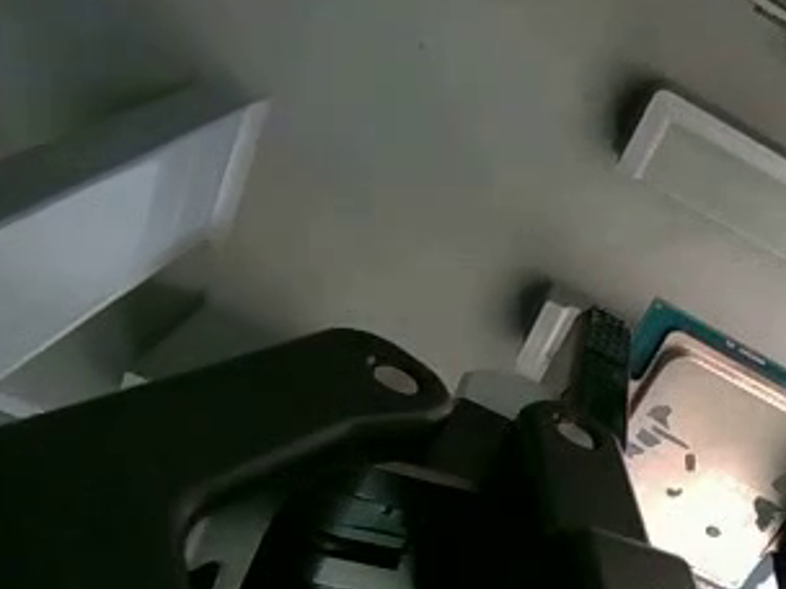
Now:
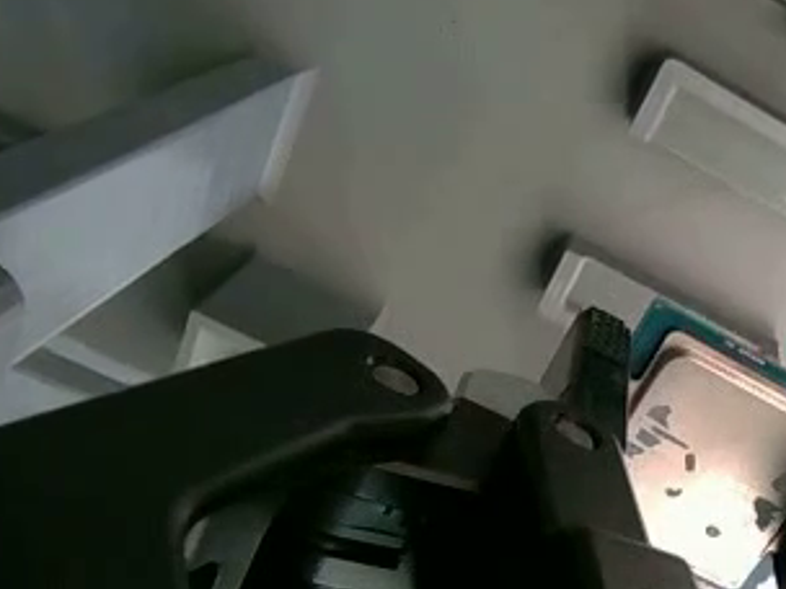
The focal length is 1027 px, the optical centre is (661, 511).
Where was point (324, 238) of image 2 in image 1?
[281, 284]
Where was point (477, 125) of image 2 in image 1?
[448, 161]
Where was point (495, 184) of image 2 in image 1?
[469, 225]
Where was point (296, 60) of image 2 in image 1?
[247, 89]
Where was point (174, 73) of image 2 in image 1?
[112, 104]
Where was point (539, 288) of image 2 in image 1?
[517, 339]
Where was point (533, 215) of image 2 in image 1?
[511, 261]
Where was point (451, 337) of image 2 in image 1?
hidden
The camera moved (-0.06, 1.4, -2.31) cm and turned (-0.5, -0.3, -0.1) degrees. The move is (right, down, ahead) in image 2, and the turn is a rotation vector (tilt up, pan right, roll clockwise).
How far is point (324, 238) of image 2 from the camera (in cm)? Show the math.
Match in image 1: (281, 284)
Lens distortion: small
Corrected for the turn = (281, 284) rotated by (0.5, 0.3, 0.1) degrees = (287, 274)
Shift in x = 287 − 324 = -37 px
Pixels from centre = 287 − 661 = -374 px
Depth = (focal length × move right − pixels from centre × move ahead) / shift = (1027 × (-0.06) − (-374) × (-2.31)) / (-37) = (-61.62 − 863.94) / (-37) = -925.56 / (-37) = 25.0 cm
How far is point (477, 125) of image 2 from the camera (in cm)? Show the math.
Match in image 1: (448, 161)
Lens distortion: small
Corrected for the turn = (448, 161) rotated by (0.5, 0.3, 0.1) degrees = (454, 151)
Shift in y = 151 − 125 = 26 px
Pixels from centre = 151 − 511 = -360 px
Depth = (focal length × move down − pixels from centre × move ahead) / shift = (1027 × 1.4 − (-360) × (-2.31)) / 26 = (1437.8 − 831.6) / 26 = 606.2 / 26 = 23.3 cm
